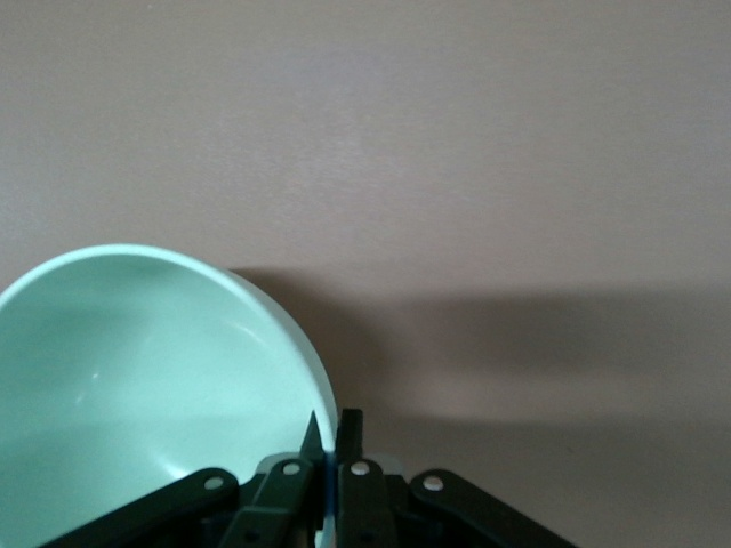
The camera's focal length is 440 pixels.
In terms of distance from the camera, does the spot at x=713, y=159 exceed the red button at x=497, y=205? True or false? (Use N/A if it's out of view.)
N/A
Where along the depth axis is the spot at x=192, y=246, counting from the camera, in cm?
19.4
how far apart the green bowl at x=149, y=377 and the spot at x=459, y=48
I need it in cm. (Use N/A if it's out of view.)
18.6
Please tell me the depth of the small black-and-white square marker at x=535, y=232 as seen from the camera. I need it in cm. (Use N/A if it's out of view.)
N/A
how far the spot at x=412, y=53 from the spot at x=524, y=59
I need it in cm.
4.2
